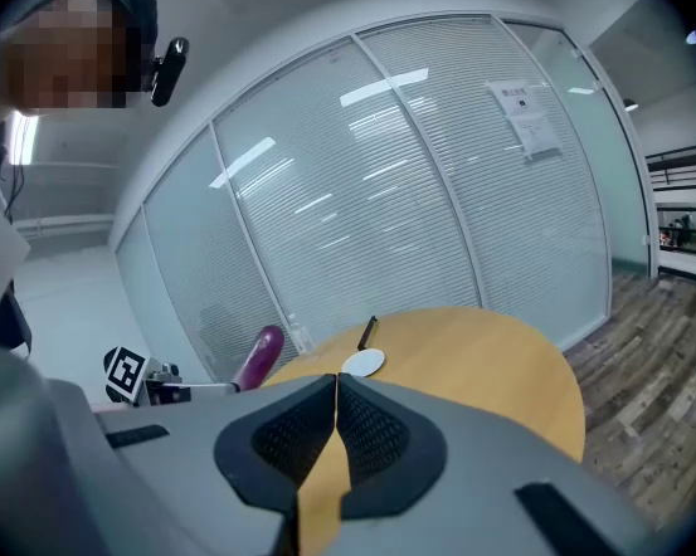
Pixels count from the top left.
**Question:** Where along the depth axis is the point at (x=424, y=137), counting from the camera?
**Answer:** about 81.2 centimetres

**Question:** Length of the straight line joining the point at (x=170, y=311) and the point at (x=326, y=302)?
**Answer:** about 164.3 centimetres

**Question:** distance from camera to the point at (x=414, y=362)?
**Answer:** about 53.3 centimetres

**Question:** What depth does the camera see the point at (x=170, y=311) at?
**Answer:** about 141.7 centimetres

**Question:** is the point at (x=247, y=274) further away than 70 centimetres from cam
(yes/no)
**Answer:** yes

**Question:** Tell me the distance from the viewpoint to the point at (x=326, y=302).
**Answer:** about 108.2 centimetres

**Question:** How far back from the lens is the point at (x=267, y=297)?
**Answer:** about 115.8 centimetres

